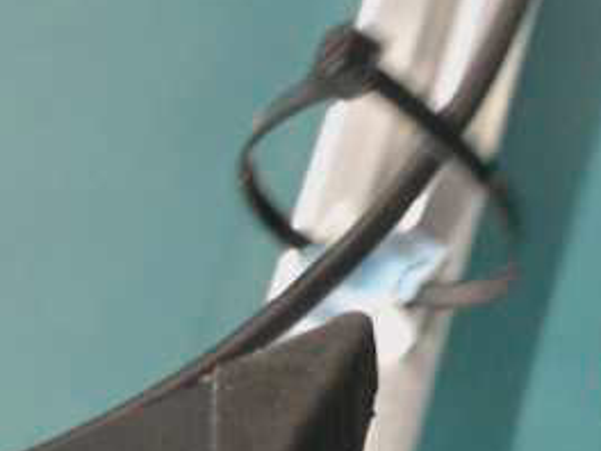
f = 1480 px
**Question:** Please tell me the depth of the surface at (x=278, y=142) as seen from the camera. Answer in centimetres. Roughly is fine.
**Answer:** The depth is 28 centimetres.

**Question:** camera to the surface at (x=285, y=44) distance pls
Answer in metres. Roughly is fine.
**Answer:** Close to 0.29 metres.

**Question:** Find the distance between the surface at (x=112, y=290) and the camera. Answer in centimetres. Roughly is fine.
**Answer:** Somewhere near 27 centimetres.

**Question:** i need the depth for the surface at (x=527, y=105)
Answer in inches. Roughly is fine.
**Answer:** 12 inches, roughly.

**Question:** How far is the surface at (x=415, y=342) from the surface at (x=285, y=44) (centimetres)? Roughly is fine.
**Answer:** Roughly 8 centimetres.

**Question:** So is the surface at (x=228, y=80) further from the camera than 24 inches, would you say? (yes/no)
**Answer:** no

